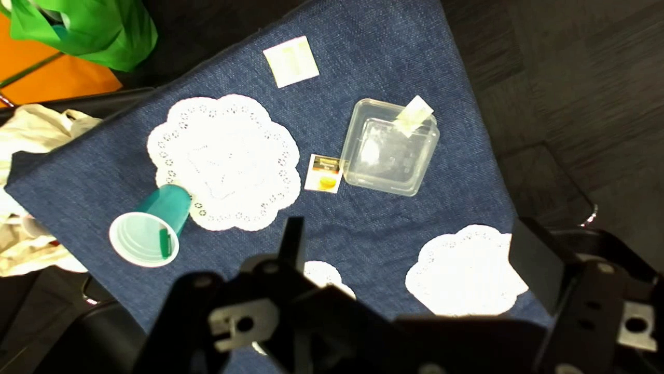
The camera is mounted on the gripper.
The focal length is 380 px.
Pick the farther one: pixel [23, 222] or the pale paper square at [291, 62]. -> Pixel [23, 222]
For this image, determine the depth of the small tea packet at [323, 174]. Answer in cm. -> Approx. 65.1 cm
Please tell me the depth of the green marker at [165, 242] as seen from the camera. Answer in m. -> Approx. 0.599 m
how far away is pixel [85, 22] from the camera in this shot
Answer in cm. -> Approx. 101.2 cm
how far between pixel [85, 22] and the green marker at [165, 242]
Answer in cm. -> Approx. 77.7 cm
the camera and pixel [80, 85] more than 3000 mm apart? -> No
